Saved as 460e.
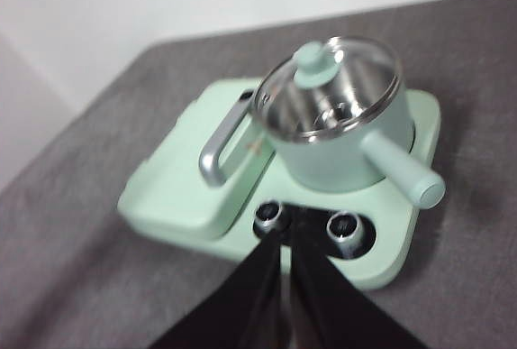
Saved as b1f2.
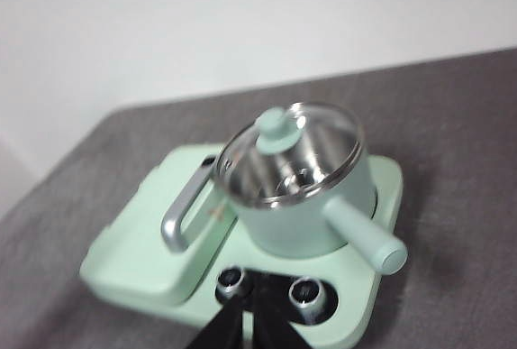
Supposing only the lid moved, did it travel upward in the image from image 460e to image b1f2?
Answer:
No
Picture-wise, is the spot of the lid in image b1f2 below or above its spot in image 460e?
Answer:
Below
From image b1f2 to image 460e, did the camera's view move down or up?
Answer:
Down
